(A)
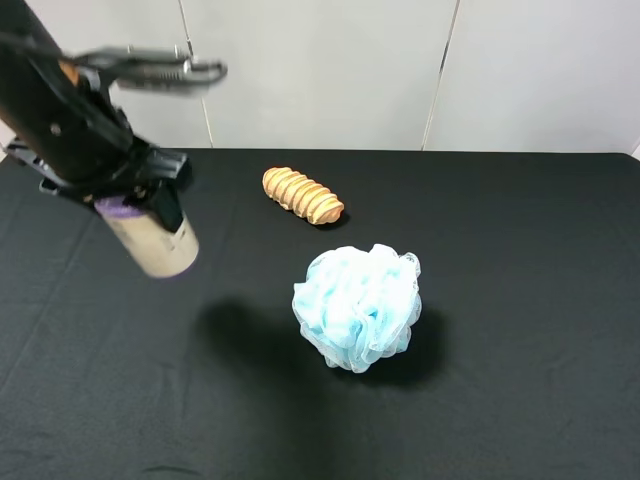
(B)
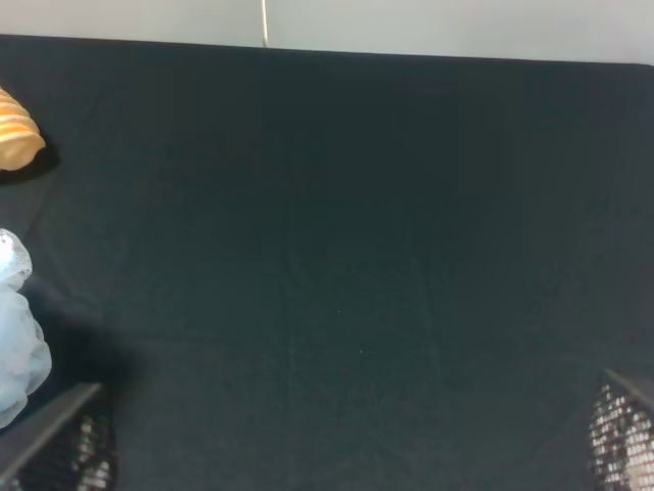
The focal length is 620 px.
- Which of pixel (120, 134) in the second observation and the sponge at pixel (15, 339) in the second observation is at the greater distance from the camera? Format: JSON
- {"estimate": "pixel (120, 134) in the second observation"}
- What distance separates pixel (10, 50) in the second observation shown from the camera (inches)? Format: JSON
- {"estimate_in": 23.3}
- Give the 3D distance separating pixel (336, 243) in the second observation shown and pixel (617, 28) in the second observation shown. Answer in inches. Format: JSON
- {"estimate_in": 14.8}
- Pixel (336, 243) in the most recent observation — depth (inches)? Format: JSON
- {"estimate_in": 18.3}
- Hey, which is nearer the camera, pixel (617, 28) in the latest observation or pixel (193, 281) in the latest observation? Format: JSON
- {"estimate": "pixel (193, 281) in the latest observation"}
